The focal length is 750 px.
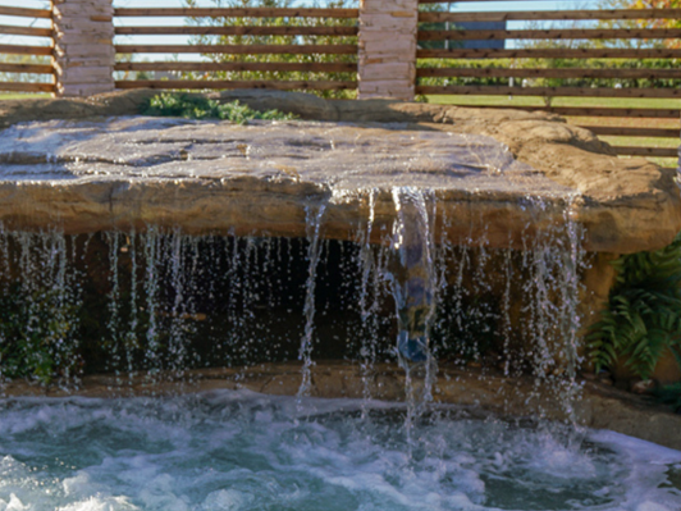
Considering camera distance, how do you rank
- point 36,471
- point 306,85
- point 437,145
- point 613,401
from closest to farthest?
point 36,471 < point 613,401 < point 437,145 < point 306,85

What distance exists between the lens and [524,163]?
5.29 meters

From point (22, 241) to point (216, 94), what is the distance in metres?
2.98

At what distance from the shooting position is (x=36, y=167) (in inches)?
187

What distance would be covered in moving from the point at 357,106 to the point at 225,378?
9.83 feet

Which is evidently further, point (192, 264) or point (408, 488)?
point (192, 264)

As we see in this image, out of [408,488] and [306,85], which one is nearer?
[408,488]

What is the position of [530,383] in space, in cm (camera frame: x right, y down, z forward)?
(122, 83, 500)

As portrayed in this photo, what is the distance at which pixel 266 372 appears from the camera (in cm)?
520

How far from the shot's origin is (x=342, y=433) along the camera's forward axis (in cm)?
461

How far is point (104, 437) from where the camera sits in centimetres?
443

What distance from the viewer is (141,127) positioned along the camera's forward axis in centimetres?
600

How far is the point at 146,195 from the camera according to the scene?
4233 mm

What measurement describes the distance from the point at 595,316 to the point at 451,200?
1.46 meters

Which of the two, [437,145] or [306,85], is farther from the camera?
[306,85]

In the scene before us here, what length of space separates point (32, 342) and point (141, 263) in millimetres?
1086

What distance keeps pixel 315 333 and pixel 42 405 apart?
79.7 inches

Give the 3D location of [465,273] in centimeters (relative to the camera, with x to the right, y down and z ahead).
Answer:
(90, 13, 553)

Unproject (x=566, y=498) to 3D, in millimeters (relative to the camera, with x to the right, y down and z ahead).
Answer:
(1150, 1244, 3983)

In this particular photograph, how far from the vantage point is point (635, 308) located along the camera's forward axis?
4.98 metres

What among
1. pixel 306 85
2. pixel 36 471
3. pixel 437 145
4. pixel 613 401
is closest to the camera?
pixel 36 471

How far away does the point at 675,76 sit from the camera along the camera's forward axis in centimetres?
862

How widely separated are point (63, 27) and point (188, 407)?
20.2ft
